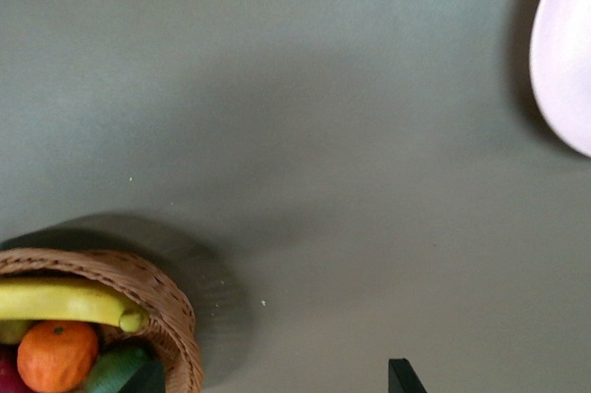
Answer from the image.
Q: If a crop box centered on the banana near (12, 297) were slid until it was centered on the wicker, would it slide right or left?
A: Right.
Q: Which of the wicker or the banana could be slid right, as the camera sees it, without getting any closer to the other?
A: The wicker.
